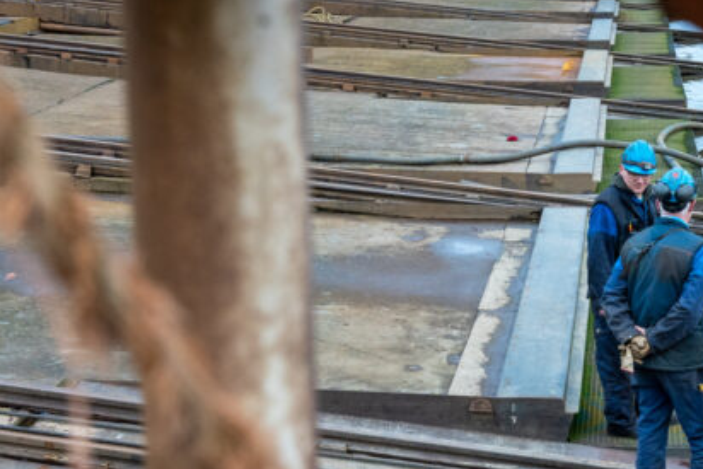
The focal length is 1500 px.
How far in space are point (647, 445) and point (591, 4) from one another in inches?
775

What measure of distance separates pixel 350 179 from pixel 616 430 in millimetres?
4686

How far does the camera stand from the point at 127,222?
10.6 m

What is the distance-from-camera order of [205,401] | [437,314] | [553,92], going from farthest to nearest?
[553,92]
[437,314]
[205,401]

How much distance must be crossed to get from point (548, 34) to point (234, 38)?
2113 cm

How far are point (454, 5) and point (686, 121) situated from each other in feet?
26.8

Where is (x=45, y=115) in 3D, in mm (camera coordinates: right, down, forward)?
(-2958, -1149, 14552)

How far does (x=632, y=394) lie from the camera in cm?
786

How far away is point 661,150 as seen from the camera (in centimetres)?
1385

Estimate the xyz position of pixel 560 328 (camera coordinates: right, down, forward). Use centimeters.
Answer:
(122, 55, 870)

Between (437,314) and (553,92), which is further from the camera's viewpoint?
(553,92)

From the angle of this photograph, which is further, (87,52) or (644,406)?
(87,52)

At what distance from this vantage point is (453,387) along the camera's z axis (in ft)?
25.6

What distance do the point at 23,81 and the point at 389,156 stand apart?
5189mm

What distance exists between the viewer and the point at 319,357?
7.88 meters

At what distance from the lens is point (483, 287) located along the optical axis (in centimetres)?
976

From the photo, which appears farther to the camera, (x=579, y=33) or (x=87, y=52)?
(x=579, y=33)

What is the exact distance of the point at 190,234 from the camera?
104 centimetres

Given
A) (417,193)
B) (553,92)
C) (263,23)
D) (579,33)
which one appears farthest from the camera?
(579,33)

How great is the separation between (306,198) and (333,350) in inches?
288

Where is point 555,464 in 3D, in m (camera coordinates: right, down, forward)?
(0.99, 1.11, 7.17)

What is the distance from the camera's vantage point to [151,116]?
1040 mm

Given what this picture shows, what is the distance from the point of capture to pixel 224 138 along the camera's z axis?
1027 mm
